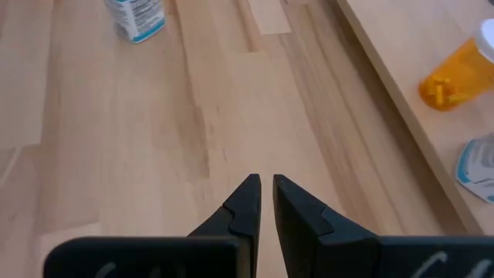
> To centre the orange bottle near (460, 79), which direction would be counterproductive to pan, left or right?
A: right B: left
B
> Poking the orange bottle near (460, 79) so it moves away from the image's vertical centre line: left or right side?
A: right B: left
B
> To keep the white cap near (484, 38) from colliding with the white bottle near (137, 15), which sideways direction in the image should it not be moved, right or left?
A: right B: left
B
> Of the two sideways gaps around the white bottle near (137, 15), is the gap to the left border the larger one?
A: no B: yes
A
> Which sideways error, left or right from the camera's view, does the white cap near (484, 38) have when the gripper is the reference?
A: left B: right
B
